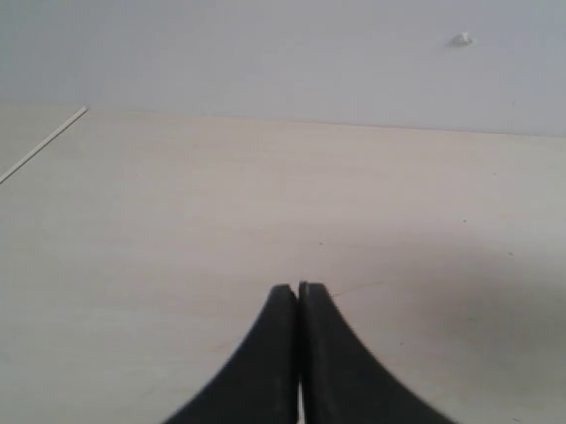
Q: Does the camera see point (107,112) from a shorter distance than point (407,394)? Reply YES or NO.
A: NO
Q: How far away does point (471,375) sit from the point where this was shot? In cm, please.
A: The range from the camera to point (471,375) is 33.3 centimetres.
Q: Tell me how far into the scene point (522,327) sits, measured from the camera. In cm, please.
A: From the viewpoint of this photo, point (522,327) is 36.9 centimetres away.
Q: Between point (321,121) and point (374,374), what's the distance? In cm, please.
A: A straight line from point (321,121) to point (374,374) would be 62.1 centimetres long.
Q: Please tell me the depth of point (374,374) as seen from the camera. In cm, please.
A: From the viewpoint of this photo, point (374,374) is 7.8 centimetres away.
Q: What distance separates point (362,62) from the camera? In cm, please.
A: The image puts point (362,62) at a depth of 62.3 centimetres.
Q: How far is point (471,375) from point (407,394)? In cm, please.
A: Between point (471,375) and point (407,394), the distance is 29.6 centimetres.
